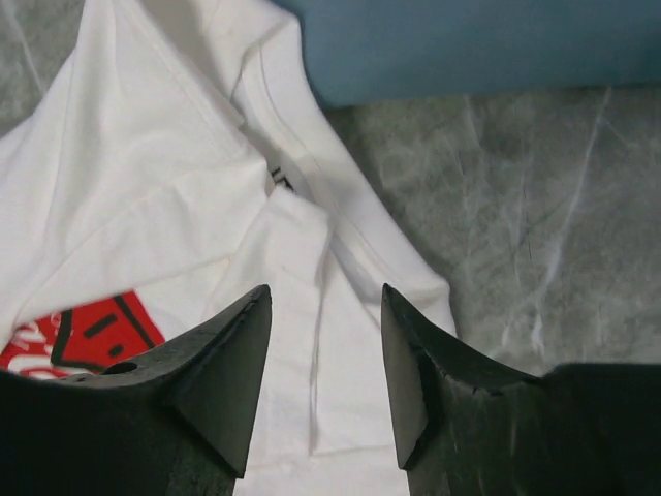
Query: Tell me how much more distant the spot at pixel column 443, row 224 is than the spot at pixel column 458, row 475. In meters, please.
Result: I'd say 0.148 m.
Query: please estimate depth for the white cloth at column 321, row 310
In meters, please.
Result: Close to 0.236 m.
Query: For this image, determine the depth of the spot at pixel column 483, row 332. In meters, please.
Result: Maybe 0.221 m.
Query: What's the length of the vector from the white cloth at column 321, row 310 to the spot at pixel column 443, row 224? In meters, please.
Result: It's about 0.084 m.
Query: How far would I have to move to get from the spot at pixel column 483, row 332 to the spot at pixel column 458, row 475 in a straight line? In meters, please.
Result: That's roughly 0.172 m.
